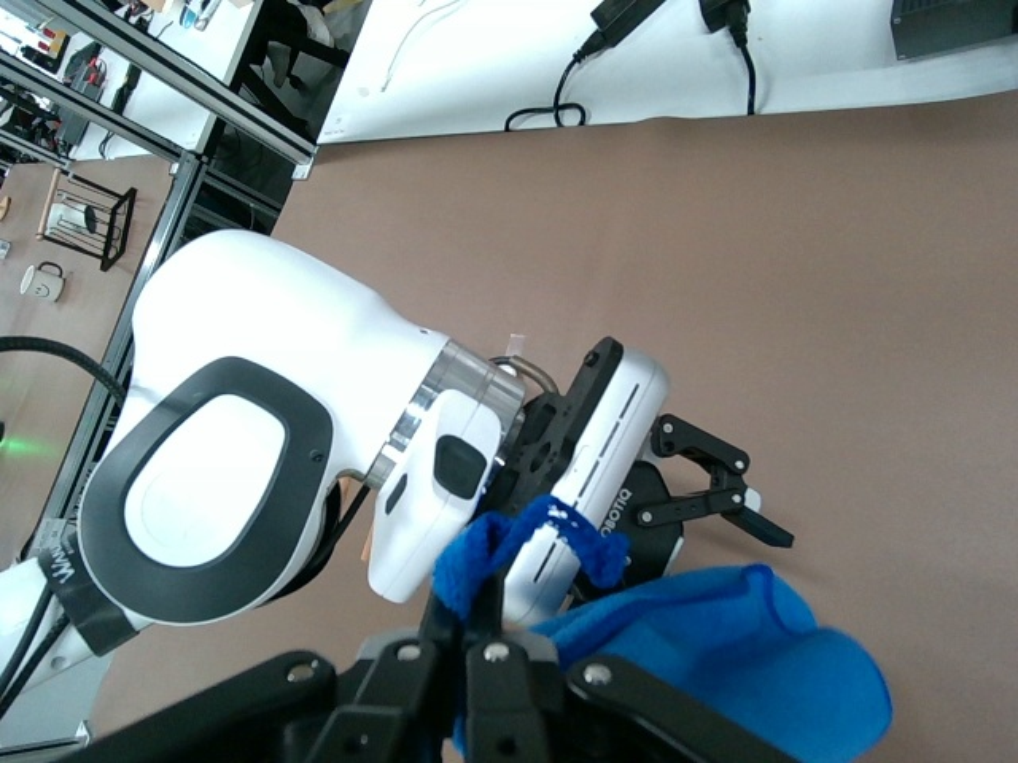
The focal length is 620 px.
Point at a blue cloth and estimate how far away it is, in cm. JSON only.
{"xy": [726, 635], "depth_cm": 17.9}
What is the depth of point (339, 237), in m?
1.000
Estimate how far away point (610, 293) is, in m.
0.646
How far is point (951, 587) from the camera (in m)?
0.413
